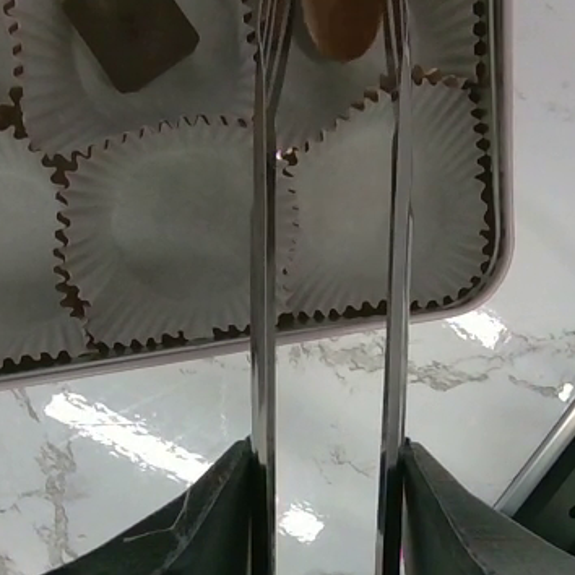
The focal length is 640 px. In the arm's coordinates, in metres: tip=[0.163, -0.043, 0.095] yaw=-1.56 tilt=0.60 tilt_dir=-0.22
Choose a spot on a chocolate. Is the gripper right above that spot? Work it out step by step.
Chocolate: at (130, 21)
Where the gripper would land: (290, 357)
Gap right in the image ≈ -0.044 m
Gap up in the image ≈ 0.103 m
Image right, in the arm's axes = (cos(yaw), sin(yaw)) = (cos(-1.56), sin(-1.56)) = (0.011, -1.000)
Image up, in the arm's axes = (-sin(yaw), cos(yaw)) = (1.000, 0.011)
Move = gap right · image right + gap up · image up = -0.044 · (0.011, -1.000) + 0.103 · (1.000, 0.011) = (0.103, 0.045) m
Goal = tip + move = (0.163, -0.043) + (0.103, 0.045) = (0.266, 0.002) m
Length of the move = √(0.103² + 0.045²) = 0.112 m
Lined up (within 0.02 m)? 0.112 ≥ 0.02, so no
